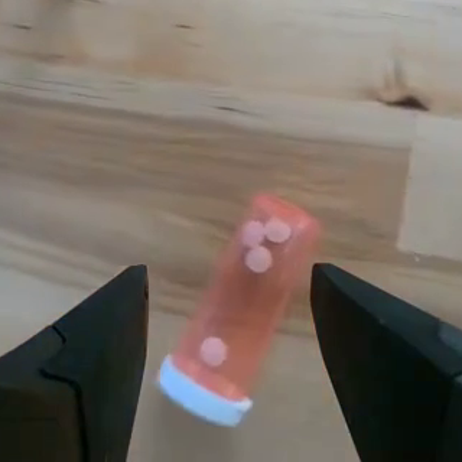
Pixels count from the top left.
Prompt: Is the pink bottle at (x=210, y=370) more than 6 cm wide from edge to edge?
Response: No

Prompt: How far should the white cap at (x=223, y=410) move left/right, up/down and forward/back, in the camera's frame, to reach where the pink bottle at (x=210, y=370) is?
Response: Left 0.4 cm; up 0.9 cm; forward 0.8 cm

